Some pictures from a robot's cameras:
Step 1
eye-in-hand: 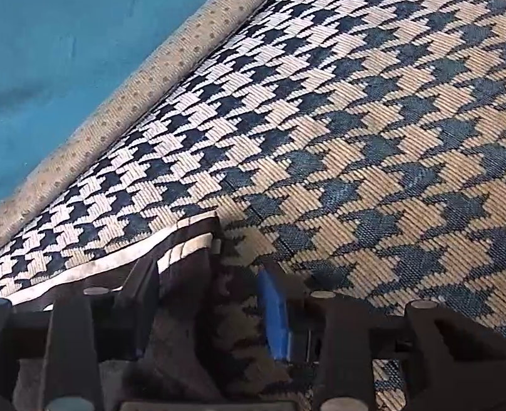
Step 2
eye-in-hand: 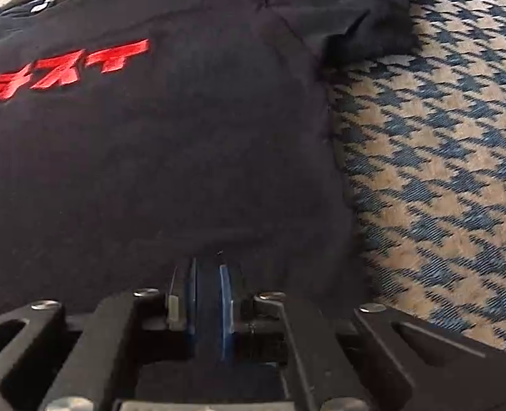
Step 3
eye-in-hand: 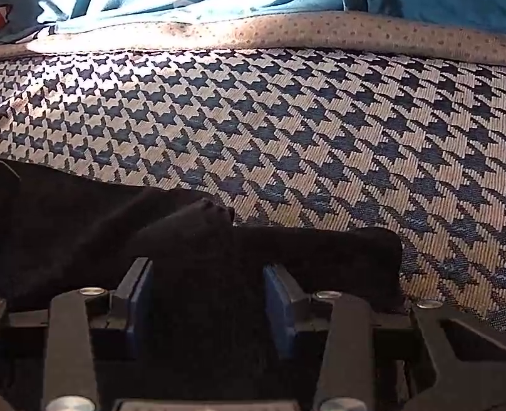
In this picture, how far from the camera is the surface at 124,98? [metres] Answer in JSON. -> {"result_m": 0.35}
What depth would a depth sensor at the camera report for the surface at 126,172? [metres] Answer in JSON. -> {"result_m": 0.28}
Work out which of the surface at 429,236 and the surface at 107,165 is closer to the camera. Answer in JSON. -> {"result": "surface at 429,236"}
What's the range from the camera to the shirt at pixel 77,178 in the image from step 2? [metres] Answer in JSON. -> {"result_m": 0.24}
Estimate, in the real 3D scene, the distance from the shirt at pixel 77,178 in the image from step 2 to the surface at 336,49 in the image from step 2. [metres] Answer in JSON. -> {"result_m": 0.17}
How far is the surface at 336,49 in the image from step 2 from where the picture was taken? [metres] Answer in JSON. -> {"result_m": 0.26}
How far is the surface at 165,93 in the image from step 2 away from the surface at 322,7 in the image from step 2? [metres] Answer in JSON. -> {"result_m": 0.12}
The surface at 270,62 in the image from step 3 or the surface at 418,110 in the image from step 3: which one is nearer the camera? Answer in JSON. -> {"result": "surface at 418,110 in the image from step 3"}
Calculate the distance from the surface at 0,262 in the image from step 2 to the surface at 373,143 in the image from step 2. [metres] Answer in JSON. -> {"result_m": 0.20}
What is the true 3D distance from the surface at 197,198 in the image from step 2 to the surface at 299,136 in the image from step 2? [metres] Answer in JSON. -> {"result_m": 0.06}
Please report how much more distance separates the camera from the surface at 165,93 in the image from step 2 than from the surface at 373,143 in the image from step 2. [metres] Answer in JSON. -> {"result_m": 0.04}
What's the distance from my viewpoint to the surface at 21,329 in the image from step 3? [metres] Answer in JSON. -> {"result_m": 0.08}
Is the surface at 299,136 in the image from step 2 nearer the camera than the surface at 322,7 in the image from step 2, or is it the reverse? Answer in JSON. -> {"result": "surface at 299,136 in the image from step 2"}
